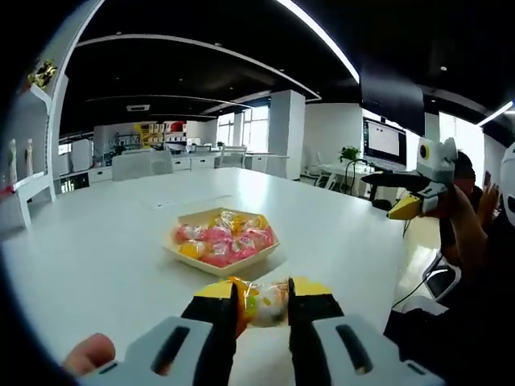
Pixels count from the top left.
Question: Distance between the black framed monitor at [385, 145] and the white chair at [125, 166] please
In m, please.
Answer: about 1.553 metres

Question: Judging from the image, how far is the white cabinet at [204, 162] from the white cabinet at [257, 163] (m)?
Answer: about 1.147 metres

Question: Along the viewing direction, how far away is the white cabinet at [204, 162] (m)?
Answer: about 2.459 metres

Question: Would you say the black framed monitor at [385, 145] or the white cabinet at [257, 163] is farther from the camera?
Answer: the white cabinet

